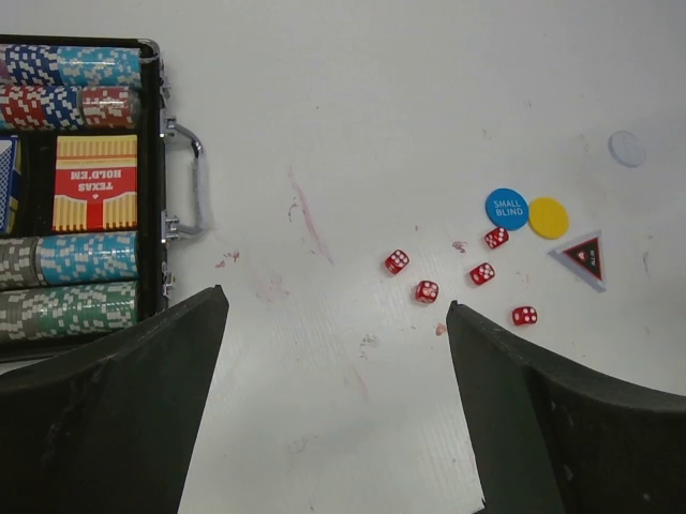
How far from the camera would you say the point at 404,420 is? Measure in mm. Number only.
376
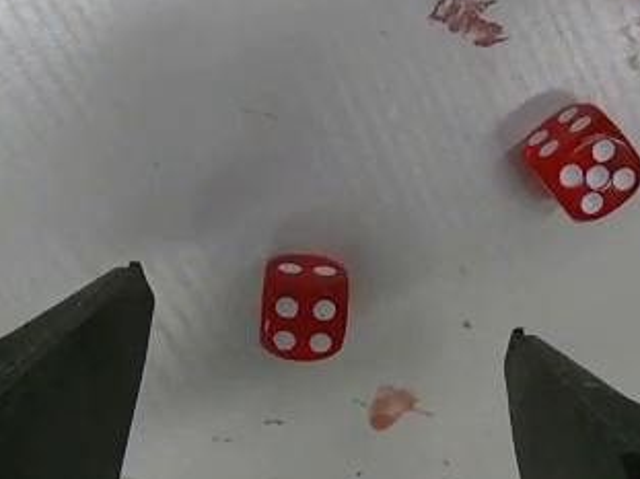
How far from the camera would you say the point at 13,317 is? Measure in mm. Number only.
179
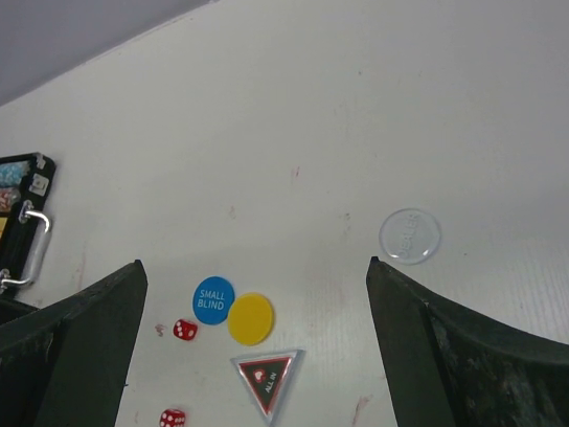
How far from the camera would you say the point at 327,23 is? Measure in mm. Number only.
493
